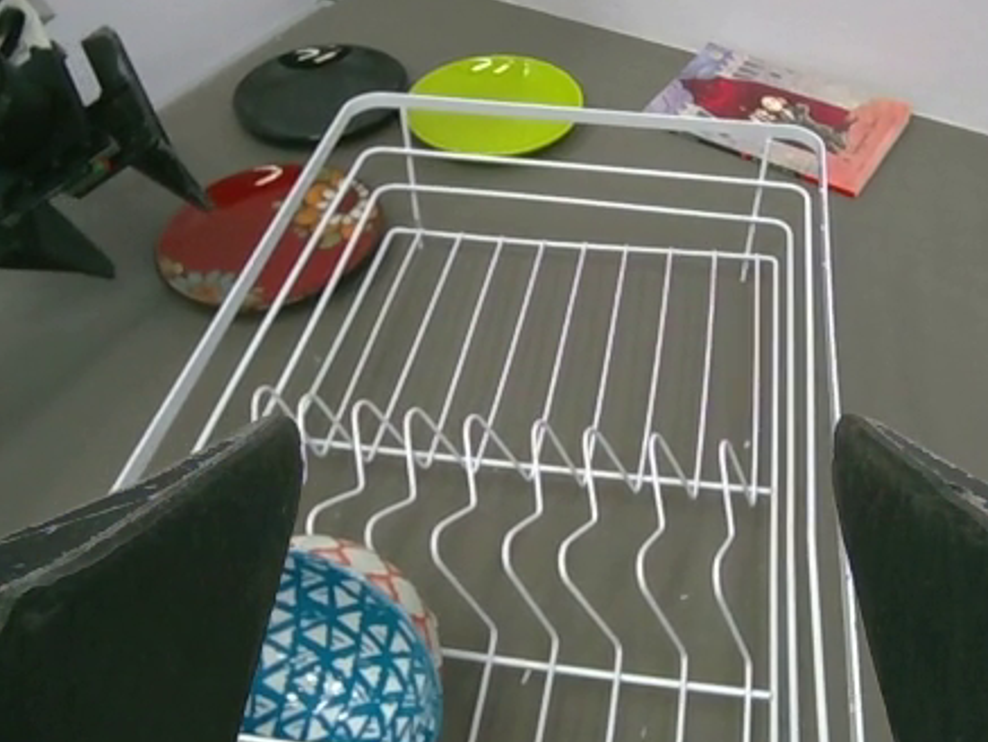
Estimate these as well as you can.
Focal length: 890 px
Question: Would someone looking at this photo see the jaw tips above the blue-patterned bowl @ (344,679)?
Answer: yes

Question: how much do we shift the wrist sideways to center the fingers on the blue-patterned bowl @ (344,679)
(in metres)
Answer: 0.105 metres to the left

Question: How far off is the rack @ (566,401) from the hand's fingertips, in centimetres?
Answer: 40.0 centimetres

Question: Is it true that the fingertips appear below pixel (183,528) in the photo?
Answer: no

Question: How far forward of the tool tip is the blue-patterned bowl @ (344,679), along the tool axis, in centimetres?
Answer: 4.8 centimetres

